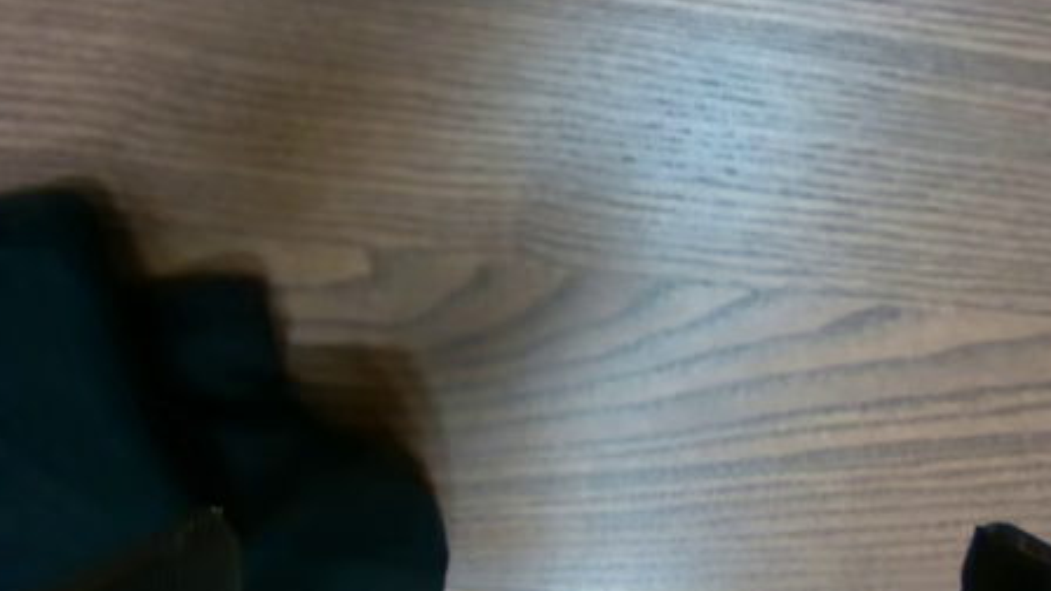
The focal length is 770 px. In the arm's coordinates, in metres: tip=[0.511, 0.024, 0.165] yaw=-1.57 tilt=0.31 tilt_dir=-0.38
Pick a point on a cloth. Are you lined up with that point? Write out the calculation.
Cloth: pixel (76, 406)
Spot straight below the gripper: (542, 293)
Offset right in the image ≈ -0.139 m
Offset up in the image ≈ -0.027 m
Image right, in the arm's axes = (cos(yaw), sin(yaw)) = (cos(-1.57), sin(-1.57)) = (0.001, -1.000)
Image up, in the arm's axes = (-sin(yaw), cos(yaw)) = (1.000, 0.001)
Move = offset right · image right + offset up · image up = -0.139 · (0.001, -1.000) + (-0.027) · (1.000, 0.001) = (-0.027, 0.139) m
Goal = tip + move = (0.511, 0.024) + (-0.027, 0.139) = (0.484, 0.163) m
Distance to move = √((-0.027)² + 0.139²) = 0.142 m
Lined up (within 0.02 m)? 0.142 ≥ 0.02, so no
